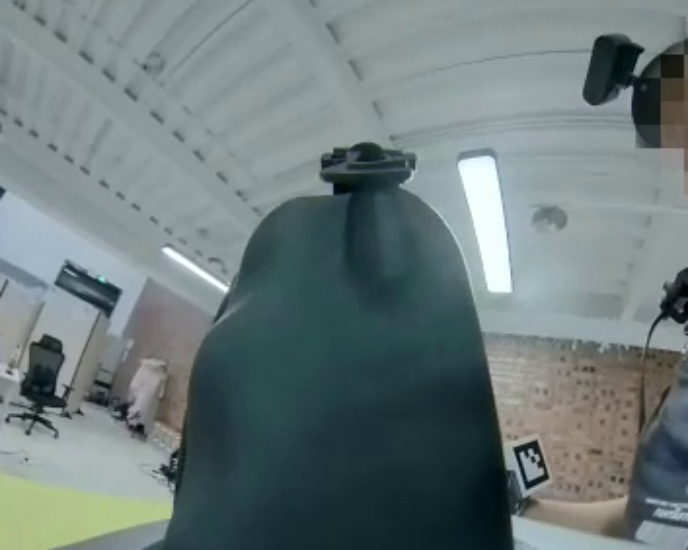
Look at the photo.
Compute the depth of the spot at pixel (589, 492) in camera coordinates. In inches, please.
55.8 inches
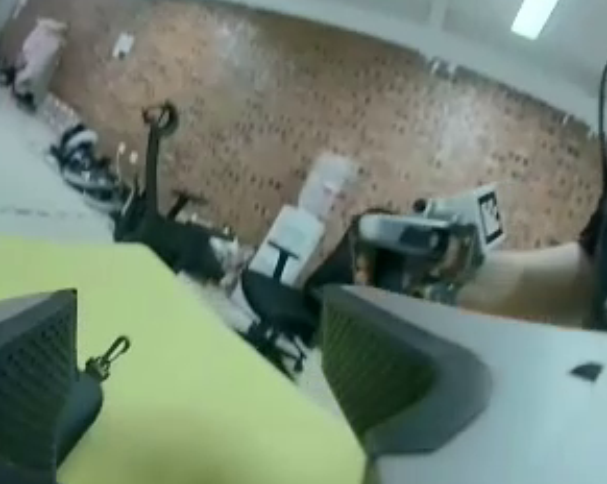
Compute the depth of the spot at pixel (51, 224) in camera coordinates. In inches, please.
65.9 inches
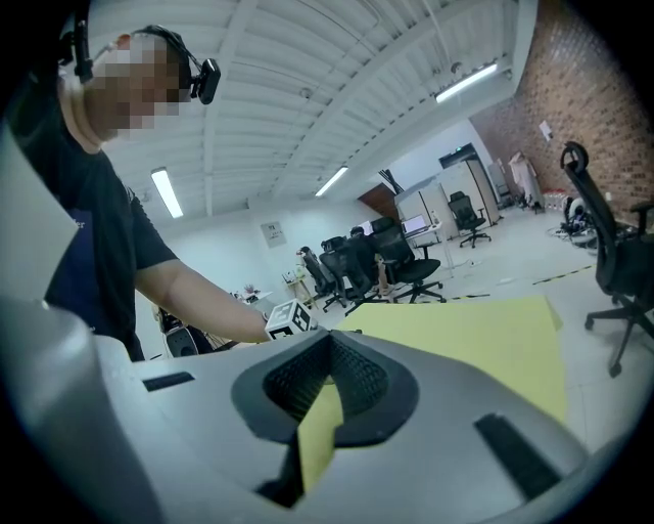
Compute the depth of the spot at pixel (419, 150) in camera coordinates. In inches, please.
227.0 inches
